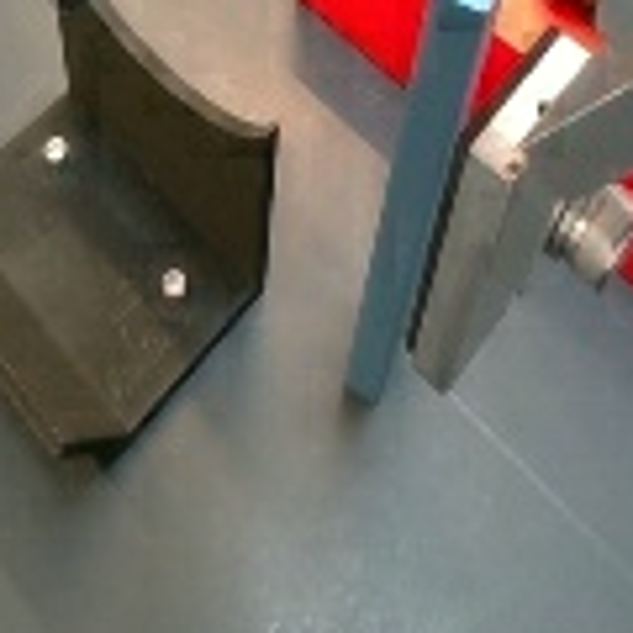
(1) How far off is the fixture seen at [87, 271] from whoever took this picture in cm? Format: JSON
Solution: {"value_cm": 33.0}
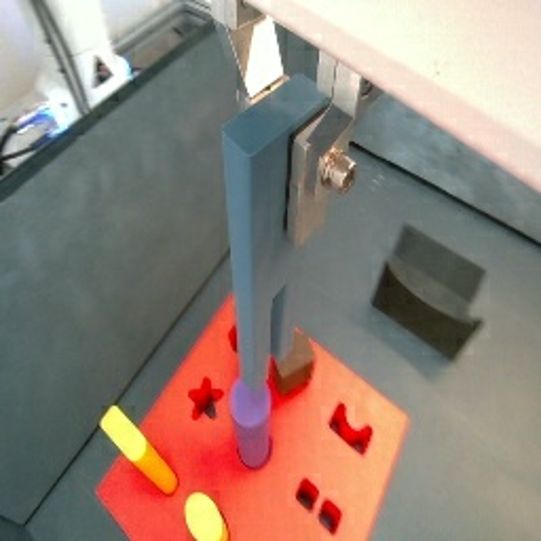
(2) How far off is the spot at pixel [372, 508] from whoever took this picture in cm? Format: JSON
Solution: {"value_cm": 31.3}
